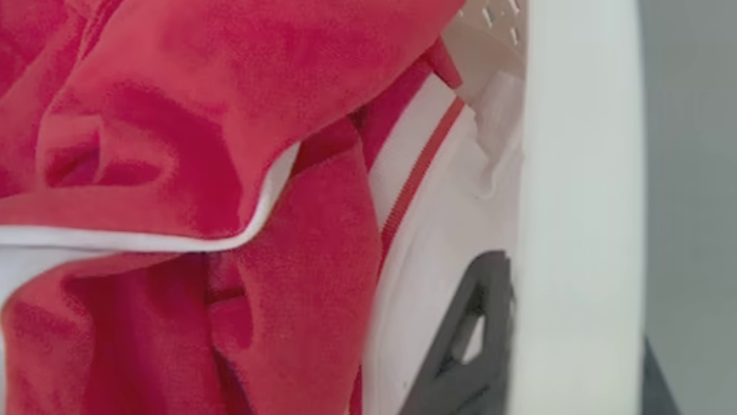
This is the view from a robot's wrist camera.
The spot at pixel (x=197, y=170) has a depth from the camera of 15 cm.
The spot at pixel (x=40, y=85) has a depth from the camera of 22 cm.
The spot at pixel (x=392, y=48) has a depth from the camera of 15 cm.
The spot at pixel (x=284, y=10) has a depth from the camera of 14 cm.
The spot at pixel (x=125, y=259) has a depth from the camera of 15 cm.
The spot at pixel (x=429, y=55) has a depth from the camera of 17 cm.
